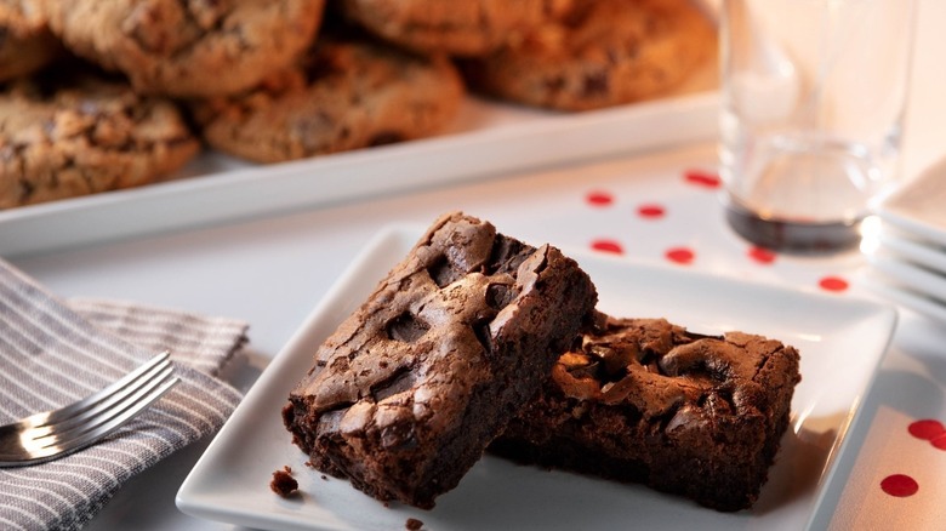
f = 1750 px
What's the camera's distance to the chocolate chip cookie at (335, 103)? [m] Roughly 0.587 m.
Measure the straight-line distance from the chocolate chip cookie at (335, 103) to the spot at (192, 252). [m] Roughly 0.073 m.
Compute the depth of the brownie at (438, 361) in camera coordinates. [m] Roughly 0.395 m.
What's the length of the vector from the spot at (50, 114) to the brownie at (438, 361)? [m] Roughly 0.230 m.
